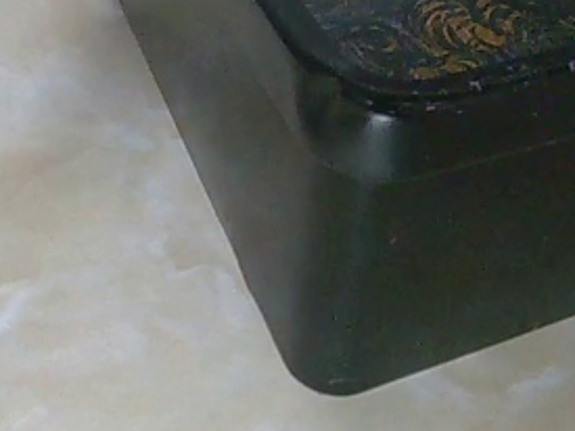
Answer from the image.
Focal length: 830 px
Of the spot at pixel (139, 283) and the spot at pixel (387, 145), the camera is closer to the spot at pixel (387, 145).
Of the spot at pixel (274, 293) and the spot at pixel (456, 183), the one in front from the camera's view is the spot at pixel (456, 183).
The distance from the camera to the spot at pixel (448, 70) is 11.4cm.
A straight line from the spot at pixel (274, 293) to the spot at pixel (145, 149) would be 6.9cm long.
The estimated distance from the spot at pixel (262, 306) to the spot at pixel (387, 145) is 7.7cm.
